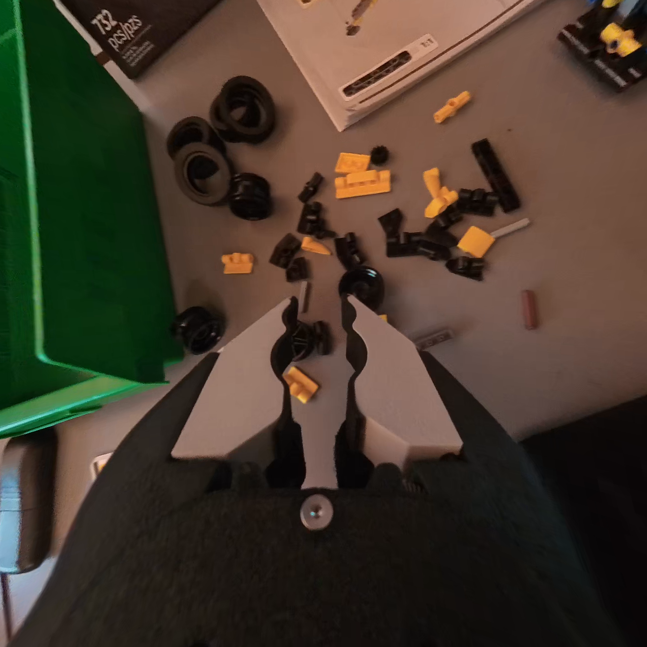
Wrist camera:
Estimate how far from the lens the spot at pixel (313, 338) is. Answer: 19.2 centimetres
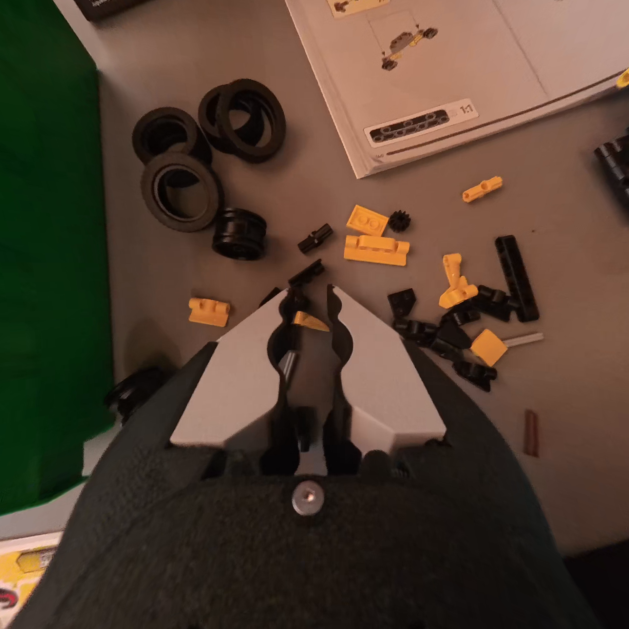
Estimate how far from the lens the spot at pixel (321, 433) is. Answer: 15.9 centimetres
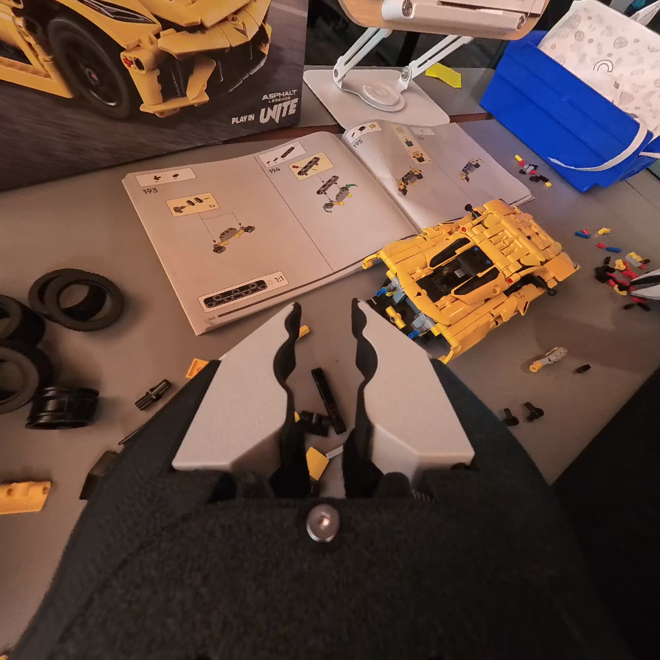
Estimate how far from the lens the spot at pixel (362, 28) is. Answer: 202.3 centimetres
